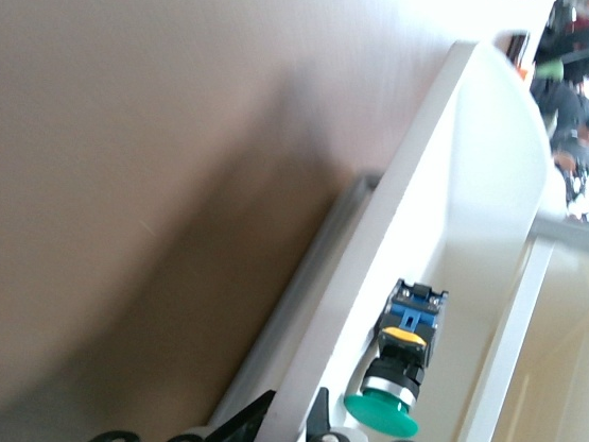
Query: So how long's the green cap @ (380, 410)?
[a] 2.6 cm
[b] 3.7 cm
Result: b
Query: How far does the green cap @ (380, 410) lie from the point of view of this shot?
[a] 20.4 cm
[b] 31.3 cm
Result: a
